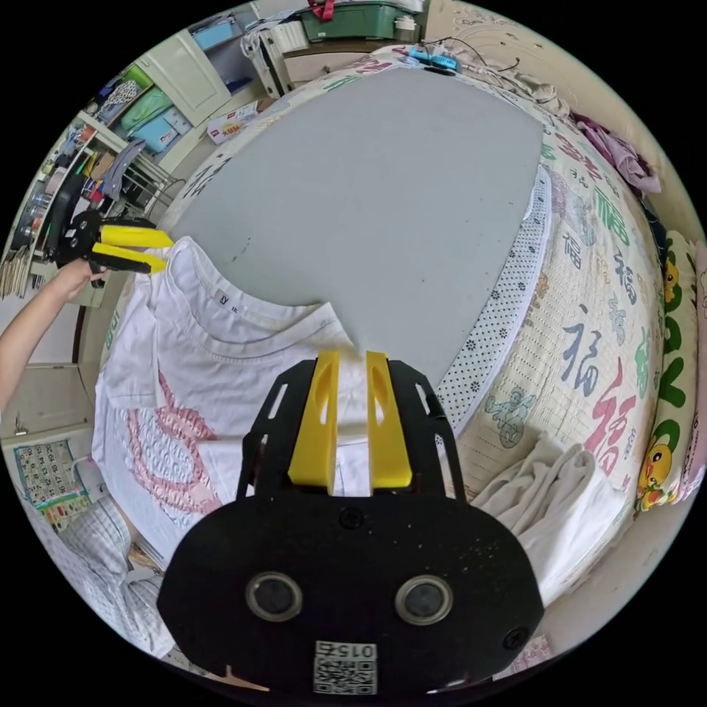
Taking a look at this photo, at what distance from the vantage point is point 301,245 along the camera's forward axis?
210mm

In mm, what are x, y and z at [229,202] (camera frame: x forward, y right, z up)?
(213, -181, 228)

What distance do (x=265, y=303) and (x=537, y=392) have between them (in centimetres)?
32.4

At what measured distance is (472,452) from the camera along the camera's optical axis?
0.193 metres

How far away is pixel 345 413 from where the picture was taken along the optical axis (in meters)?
0.202

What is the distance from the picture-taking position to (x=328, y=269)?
20.8 centimetres

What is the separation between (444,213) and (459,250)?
49 mm

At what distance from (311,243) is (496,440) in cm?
30.0

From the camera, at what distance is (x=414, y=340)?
0.649ft

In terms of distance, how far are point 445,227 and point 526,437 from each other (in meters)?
0.256

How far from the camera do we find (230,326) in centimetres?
21.4

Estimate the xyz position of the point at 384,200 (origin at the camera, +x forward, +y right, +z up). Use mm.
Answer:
(199, 34, 187)

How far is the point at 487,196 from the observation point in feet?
0.594

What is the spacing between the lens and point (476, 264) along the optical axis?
0.187 m

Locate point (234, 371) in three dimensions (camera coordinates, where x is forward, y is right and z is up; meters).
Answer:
(0.219, -0.142, -0.012)

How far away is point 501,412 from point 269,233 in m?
0.335

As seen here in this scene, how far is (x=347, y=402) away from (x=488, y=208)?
0.933 feet

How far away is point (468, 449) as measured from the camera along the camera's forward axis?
194mm
